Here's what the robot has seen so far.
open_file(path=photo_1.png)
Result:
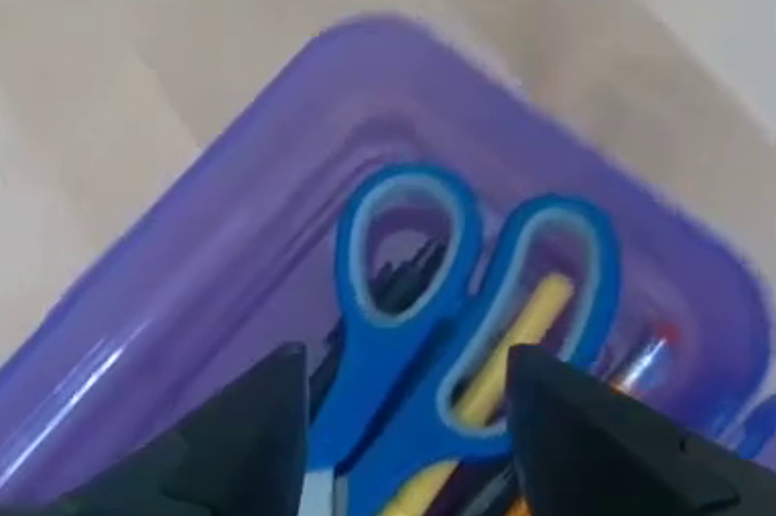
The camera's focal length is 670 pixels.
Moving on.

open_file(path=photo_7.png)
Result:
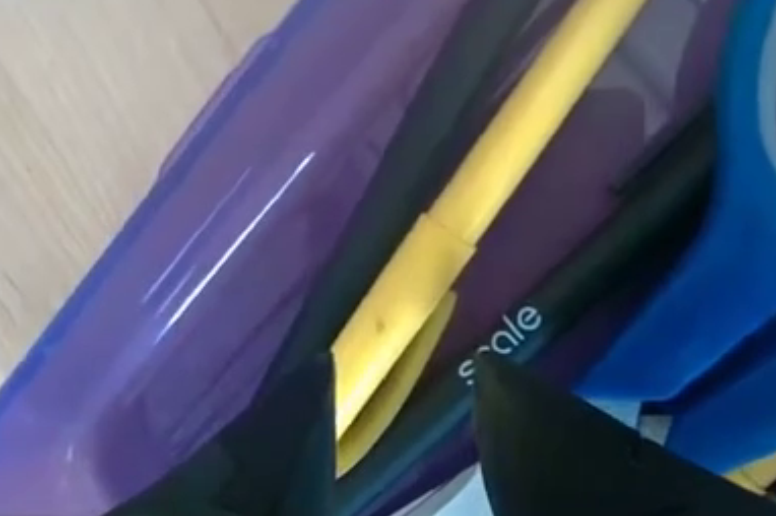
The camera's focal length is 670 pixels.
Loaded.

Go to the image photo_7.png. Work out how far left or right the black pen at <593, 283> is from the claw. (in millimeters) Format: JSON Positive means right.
{"right_mm": 30}
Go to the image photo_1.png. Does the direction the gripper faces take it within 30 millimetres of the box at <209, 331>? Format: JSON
{"answer": false}
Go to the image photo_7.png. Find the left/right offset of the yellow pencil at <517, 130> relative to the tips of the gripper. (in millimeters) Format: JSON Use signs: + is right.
{"right_mm": 16}
